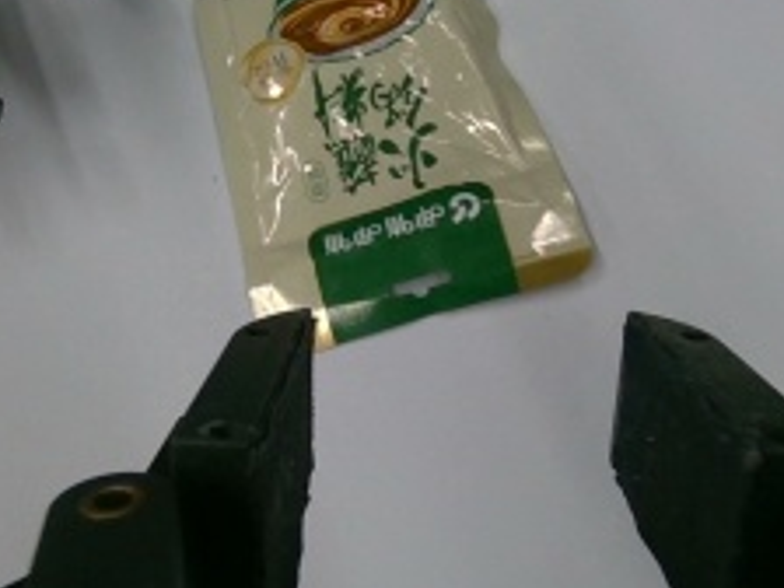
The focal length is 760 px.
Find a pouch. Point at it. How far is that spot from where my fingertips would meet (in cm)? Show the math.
Where the fingertips would meet: pixel (451, 355), depth ≈ 11.2 cm
Pouch: pixel (386, 155), depth ≈ 30.6 cm
Forward = object depth − fingertip depth = 30.6 − 11.2 = 19.4 cm
Right of the fingertips ≈ -1.1 cm
Down from the fingertips ≈ -6.9 cm
Distance = √(forward² + right² + down²) = √(19.4² + (-1.1)² + (-6.9)²) = 20.6 cm
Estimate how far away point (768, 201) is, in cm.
29.6
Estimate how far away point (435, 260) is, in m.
0.287
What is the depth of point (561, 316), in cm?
28.7
